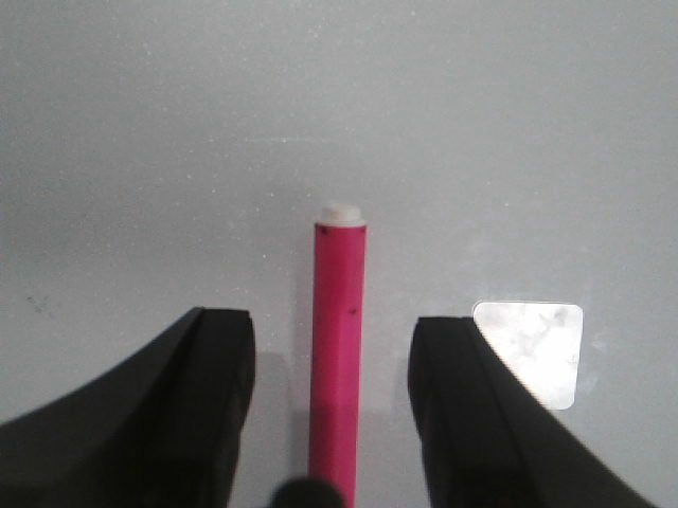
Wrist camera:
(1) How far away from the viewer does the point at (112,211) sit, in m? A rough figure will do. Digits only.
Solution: 0.16
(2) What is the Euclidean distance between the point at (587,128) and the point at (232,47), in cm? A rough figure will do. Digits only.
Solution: 11
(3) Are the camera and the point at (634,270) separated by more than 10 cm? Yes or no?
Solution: Yes
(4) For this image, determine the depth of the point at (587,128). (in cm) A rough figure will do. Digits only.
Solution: 17
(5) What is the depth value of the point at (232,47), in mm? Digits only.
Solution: 158
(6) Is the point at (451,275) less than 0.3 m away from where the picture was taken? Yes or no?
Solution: Yes
